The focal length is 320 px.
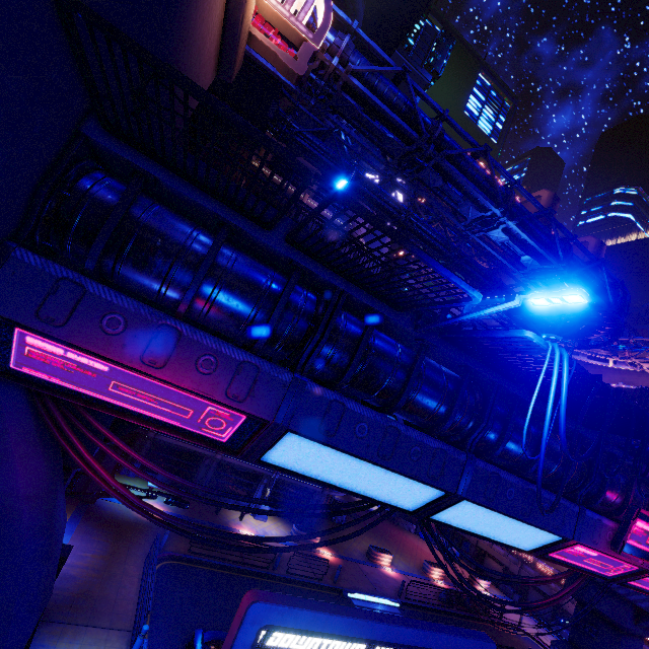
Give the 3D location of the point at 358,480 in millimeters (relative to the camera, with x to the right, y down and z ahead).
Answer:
(792, 3630, 7566)

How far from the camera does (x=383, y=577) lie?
80.2 ft

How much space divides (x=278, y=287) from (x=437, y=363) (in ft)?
15.7

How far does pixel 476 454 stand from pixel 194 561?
16249 mm

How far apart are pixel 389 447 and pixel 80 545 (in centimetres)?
1610

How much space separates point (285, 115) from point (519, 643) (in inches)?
1583

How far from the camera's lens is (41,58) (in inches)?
143

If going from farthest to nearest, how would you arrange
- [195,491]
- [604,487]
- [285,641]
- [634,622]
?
[195,491] → [634,622] → [604,487] → [285,641]

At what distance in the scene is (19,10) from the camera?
3.13 metres

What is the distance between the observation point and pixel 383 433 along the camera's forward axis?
7.07 meters

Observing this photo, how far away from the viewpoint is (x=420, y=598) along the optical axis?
77.6ft

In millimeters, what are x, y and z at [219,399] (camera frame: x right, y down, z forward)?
(-1855, 1317, 5734)

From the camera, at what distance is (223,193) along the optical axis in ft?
17.8

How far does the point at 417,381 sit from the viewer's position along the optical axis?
765 cm

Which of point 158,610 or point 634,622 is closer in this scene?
point 158,610

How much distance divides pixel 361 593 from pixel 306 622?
2071 cm

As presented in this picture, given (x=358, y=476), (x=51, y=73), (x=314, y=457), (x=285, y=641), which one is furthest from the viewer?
(x=358, y=476)

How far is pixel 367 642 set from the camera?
5.21 m

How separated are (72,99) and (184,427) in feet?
17.9

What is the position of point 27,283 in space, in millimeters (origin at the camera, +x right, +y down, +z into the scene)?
(-4320, -598, 4727)

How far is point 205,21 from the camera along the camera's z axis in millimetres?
7180

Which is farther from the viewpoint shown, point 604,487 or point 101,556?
point 101,556

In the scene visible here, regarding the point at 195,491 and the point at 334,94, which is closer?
the point at 334,94
